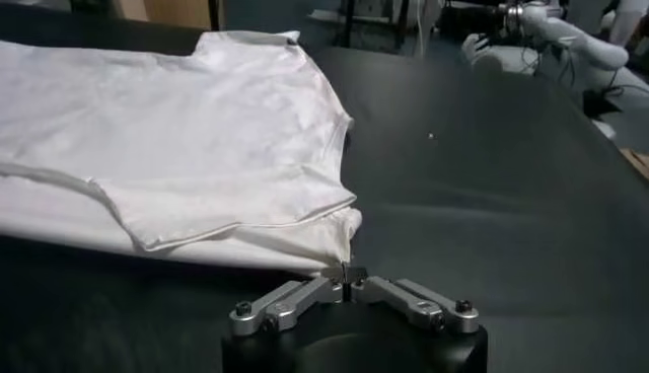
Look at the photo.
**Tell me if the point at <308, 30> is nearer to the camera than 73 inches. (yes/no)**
no

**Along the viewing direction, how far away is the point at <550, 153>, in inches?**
around 16 inches

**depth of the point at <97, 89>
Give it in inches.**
around 16 inches

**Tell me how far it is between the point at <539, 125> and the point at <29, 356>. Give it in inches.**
around 23 inches

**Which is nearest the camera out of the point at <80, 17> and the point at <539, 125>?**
the point at <539, 125>

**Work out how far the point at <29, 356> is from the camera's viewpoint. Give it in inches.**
around 8 inches

